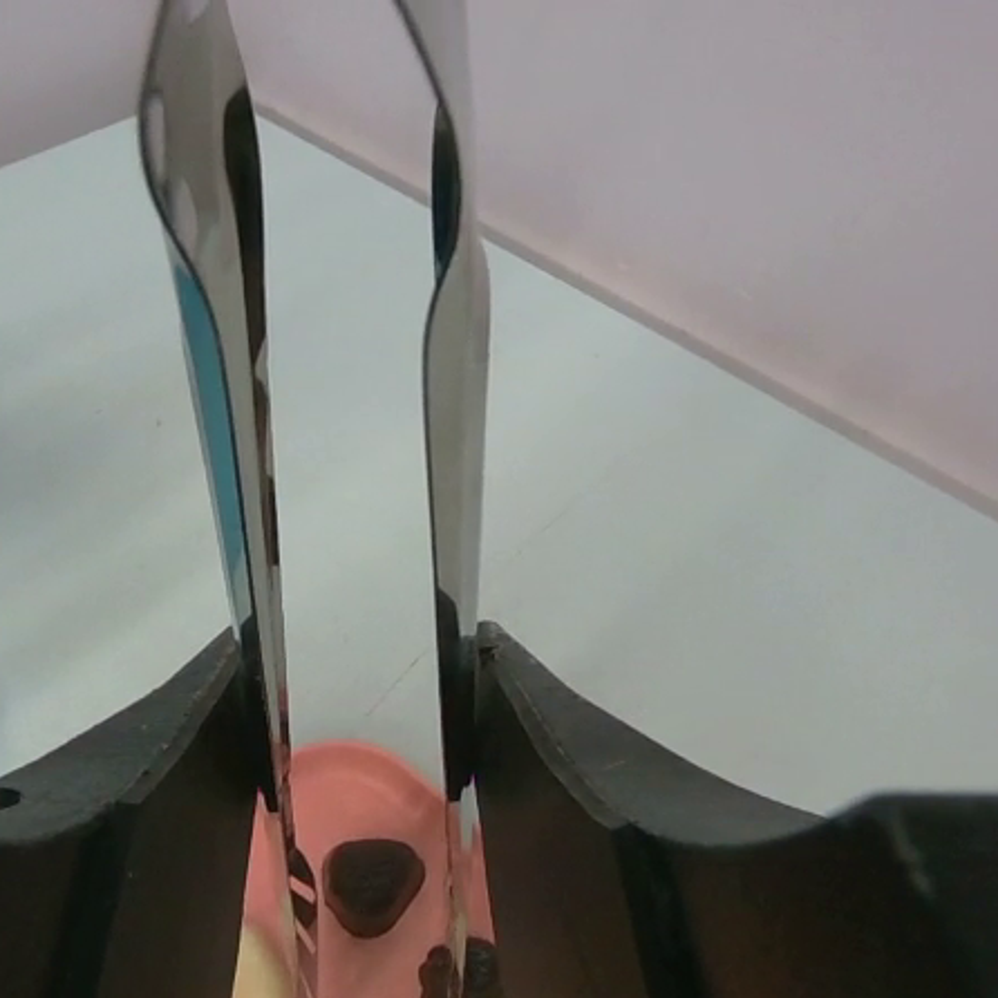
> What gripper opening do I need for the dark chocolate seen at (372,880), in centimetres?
3.0 cm
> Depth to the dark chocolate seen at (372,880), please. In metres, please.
0.275 m
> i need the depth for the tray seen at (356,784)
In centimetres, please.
30.6 cm
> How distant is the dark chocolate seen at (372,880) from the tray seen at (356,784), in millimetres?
38 mm
